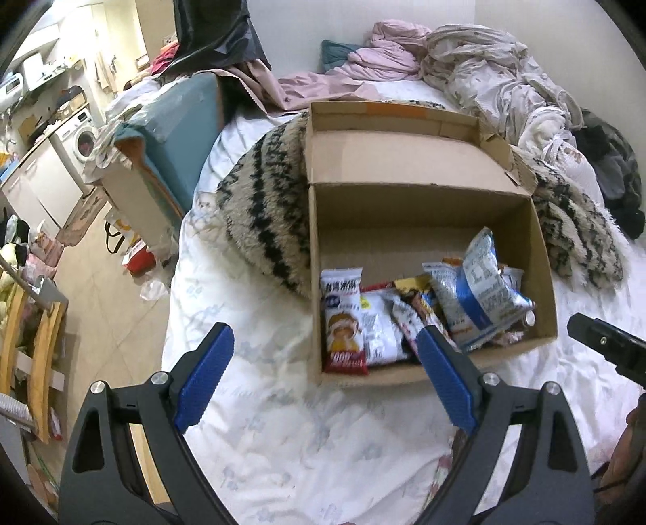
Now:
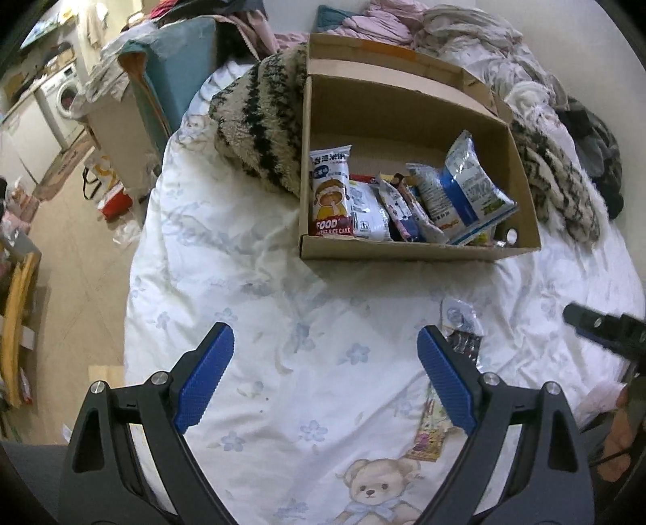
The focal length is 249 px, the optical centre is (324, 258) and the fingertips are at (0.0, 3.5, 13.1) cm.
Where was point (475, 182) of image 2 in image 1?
[492, 293]
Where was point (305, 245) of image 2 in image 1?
[320, 379]
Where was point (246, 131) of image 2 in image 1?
[256, 238]
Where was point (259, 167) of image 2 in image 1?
[273, 275]
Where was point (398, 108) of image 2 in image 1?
[412, 201]
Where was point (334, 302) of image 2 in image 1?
[352, 407]
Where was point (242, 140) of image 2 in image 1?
[252, 248]
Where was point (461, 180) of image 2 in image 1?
[477, 291]
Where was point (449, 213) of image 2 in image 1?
[464, 321]
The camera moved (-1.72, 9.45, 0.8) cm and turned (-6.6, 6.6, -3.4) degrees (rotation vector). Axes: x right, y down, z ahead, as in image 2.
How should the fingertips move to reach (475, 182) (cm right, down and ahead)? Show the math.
Match in image 1: (492, 293)
Lens distortion: too large to triangulate
Depth by eye ≈ 21.0 cm
Right of the camera ≈ 15.2 cm
Down from the camera ≈ -7.7 cm
From the fingertips = (right, down, depth) − fingertips = (15.2, -7.7, 21.0) − (0.0, 3.5, 13.1) = (15.2, -11.2, 7.9) cm
Would the fingertips close on that exact spot? no
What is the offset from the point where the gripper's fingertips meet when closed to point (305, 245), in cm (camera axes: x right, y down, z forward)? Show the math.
Match in image 1: (320, 379)
Lens distortion: too large to triangulate
Depth by eye ≈ 20.8 cm
Right of the camera = (x − centre x) × depth ÷ focal length = (305 − 324) × 20.8 ÷ 249 = -1.6 cm
Down from the camera = (y − centre y) × depth ÷ focal length = (245 − 258) × 20.8 ÷ 249 = -1.1 cm
From the fingertips = (right, down, depth) − fingertips = (-1.6, -1.1, 20.8) − (0.0, 3.5, 13.1) = (-1.6, -4.6, 7.7) cm
Would the fingertips close on that exact spot? no
